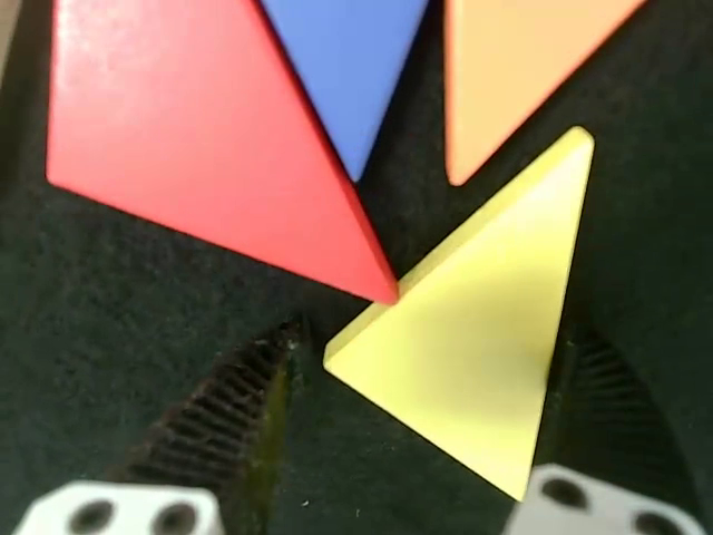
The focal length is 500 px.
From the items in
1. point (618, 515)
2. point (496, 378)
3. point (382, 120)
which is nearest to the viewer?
point (618, 515)

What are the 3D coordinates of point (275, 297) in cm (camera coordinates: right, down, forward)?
(-1.8, 0.9, 11.9)

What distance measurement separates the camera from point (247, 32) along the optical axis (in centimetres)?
8.4

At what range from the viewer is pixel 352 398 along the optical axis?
5.31 inches

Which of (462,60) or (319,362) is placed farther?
(319,362)

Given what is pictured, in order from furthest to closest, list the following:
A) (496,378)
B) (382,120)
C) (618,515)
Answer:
(496,378) > (382,120) > (618,515)

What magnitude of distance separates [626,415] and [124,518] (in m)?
0.08

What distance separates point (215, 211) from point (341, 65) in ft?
0.12

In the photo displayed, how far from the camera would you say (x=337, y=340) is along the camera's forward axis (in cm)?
12.4

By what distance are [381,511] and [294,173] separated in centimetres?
11.4

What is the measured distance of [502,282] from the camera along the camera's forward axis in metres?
0.11

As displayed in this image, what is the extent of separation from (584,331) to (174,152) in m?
0.09

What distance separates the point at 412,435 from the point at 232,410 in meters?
0.06

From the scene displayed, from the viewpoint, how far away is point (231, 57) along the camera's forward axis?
0.09 metres

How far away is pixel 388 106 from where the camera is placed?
97 mm

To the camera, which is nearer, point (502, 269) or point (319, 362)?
point (502, 269)

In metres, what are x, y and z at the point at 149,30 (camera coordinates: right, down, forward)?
(-0.033, -0.038, 0.085)

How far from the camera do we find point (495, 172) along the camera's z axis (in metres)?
0.10

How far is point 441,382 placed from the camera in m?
0.12

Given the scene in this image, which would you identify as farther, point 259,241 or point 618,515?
point 259,241

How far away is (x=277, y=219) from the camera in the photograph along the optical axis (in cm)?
10.1

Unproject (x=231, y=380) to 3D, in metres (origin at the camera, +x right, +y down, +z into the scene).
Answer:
(-0.024, 0.024, 0.101)

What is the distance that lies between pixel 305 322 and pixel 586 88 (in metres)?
0.08
